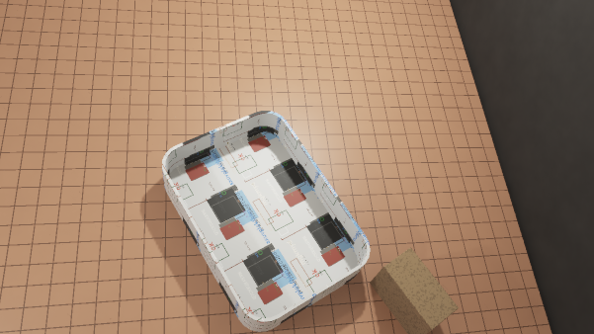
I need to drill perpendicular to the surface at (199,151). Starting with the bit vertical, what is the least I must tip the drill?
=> 89°
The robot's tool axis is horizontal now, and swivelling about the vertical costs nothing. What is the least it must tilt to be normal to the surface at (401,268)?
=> 90°
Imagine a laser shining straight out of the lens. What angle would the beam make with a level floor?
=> 60°
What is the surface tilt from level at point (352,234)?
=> 90°
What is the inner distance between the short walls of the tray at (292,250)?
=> 32.7 centimeters
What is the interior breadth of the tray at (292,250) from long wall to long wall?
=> 22.5 centimeters
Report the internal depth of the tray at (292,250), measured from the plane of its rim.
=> 6.4 centimeters
